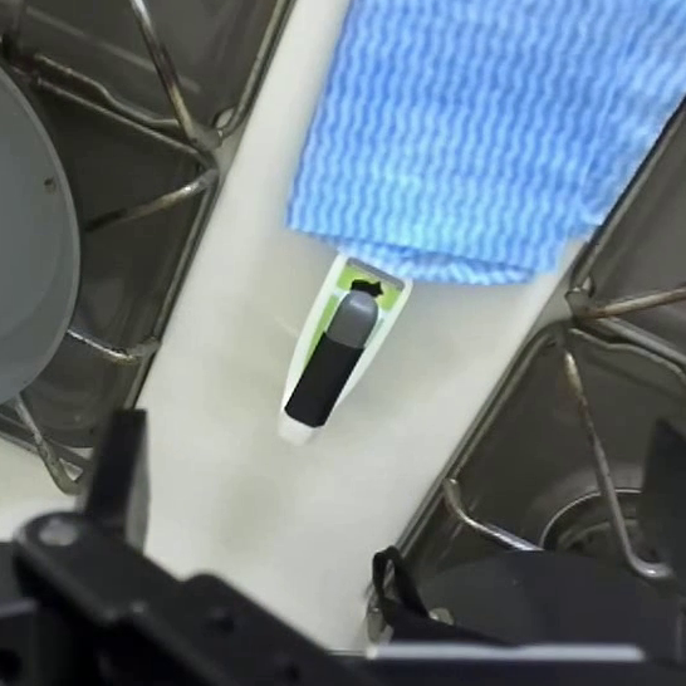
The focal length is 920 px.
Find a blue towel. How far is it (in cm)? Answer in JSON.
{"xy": [534, 29], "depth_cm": 39.3}
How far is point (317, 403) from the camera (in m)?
0.433
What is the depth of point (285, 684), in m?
0.083
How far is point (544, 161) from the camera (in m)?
0.412
